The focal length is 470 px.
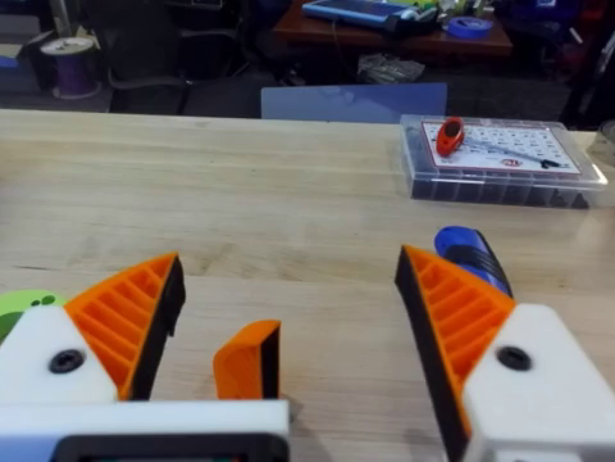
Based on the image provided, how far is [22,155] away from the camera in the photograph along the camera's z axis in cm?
54.5

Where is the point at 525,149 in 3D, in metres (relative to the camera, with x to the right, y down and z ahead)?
(0.239, -0.090, 0.527)

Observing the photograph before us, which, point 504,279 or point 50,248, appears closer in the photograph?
point 504,279

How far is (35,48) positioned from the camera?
8.821 ft

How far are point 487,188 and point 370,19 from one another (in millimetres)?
1009

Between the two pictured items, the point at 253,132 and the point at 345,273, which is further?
the point at 253,132

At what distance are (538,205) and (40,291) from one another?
0.487 metres

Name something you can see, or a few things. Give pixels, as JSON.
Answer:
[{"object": "screwdriver", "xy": [472, 261]}]

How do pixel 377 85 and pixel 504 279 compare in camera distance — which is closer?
pixel 504 279

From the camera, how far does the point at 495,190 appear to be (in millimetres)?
504

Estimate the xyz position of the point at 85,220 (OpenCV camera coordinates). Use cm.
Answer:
(-22.1, -1.1, 45.5)

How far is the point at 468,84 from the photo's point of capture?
309.0cm

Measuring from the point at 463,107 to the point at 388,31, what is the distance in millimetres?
1672

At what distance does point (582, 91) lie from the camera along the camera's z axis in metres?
2.432

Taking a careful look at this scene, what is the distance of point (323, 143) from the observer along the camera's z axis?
60.1 cm

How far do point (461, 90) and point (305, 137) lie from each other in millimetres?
2701

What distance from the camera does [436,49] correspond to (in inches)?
52.60

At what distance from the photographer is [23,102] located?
2.564 m
